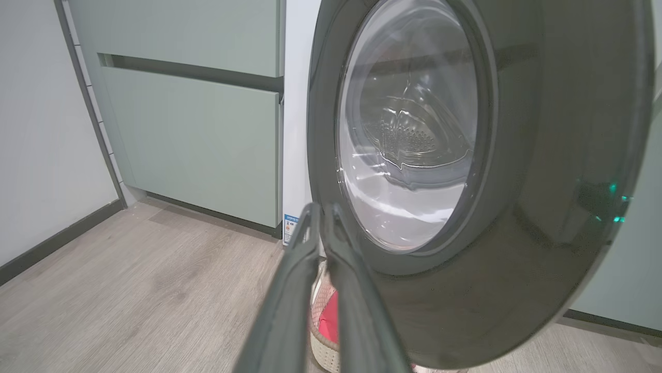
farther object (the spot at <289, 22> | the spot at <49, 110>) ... The spot at <49, 110>.
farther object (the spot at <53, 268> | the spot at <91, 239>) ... The spot at <91, 239>.
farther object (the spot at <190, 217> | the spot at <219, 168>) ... The spot at <190, 217>.
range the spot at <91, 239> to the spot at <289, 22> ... 87.7 centimetres.
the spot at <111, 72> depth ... 64.7 centimetres.
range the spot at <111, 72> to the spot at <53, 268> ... 55.8 centimetres.
